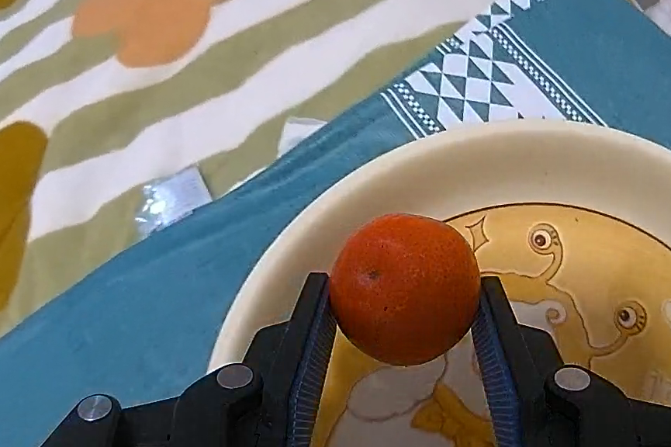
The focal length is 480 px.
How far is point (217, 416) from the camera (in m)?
0.063
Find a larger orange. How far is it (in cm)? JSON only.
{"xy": [406, 278], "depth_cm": 9.9}
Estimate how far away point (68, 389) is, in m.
0.138
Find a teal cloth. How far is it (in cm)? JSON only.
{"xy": [134, 330], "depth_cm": 15.3}
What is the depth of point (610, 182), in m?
0.158
